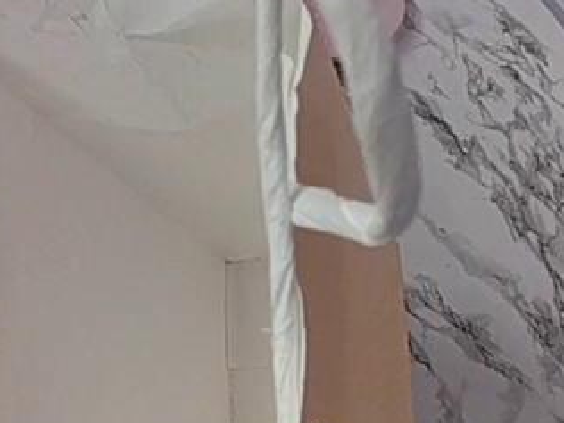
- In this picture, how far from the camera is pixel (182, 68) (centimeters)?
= 17.7
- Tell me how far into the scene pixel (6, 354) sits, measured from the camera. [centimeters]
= 16.8
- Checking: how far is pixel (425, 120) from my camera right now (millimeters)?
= 578
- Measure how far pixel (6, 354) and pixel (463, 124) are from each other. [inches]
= 19.7
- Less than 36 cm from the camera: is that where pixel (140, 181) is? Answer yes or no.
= Yes.
